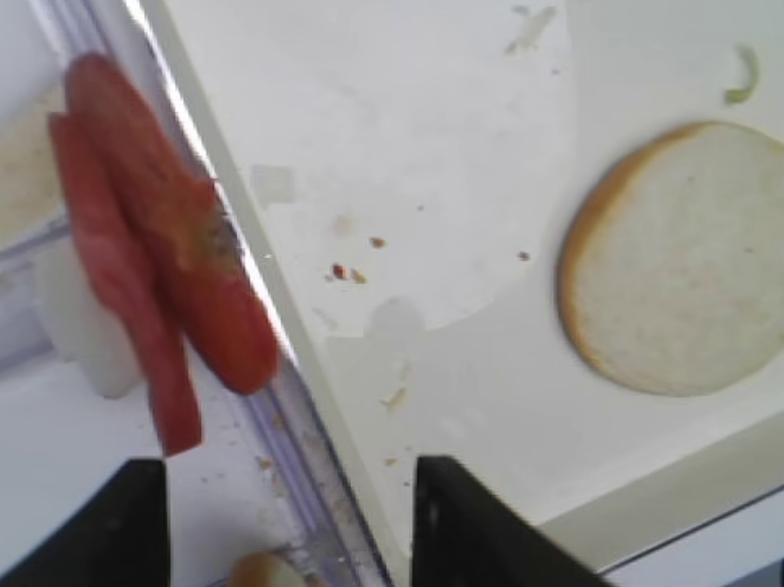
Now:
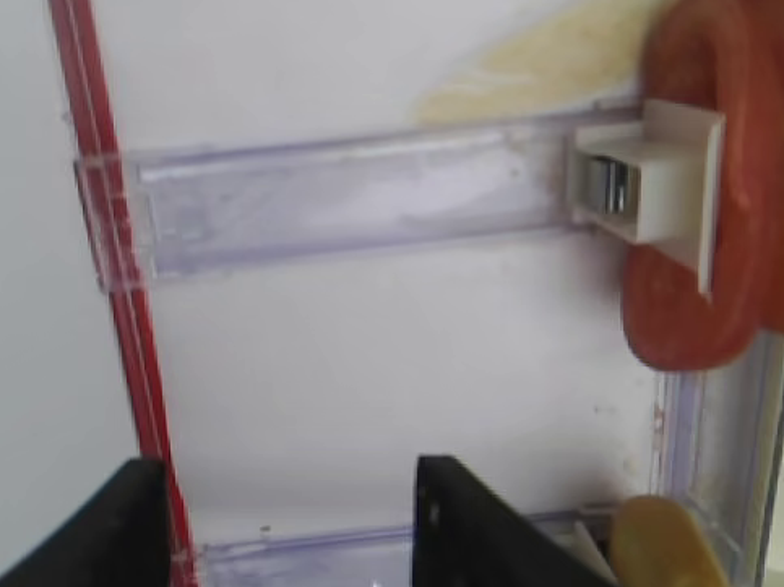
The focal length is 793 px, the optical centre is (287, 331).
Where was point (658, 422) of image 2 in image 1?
[267, 472]
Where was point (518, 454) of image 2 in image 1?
hidden
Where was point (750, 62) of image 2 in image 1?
[78, 182]
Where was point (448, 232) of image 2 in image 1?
out of view
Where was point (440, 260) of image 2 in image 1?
out of view
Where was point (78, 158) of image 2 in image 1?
out of view
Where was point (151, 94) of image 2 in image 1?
out of view
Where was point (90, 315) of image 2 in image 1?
out of view
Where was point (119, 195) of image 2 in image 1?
out of view
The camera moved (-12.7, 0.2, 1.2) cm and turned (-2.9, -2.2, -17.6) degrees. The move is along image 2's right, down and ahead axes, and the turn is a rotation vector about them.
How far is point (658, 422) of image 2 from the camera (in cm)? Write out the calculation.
In image 1: (267, 472)
Lens distortion: small
With the camera's turn undone = (267, 472) rotated by (2.9, 2.2, 17.6) degrees = (262, 424)
Shift in x = 262 - 658 = -396 px
Pixels from centre = 262 - 287 = -25 px
Depth = (focal length · move right - pixels from centre · move ahead) / shift = (793 · (-12.7) - (-25) · 1.2) / (-396) = (-10071.1 - (-30)) / (-396) = -10041.1 / (-396) = 25.4 cm
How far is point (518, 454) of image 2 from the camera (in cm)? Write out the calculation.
In image 1: hidden, so can't triangulate
Depth ≈ 25.9 cm
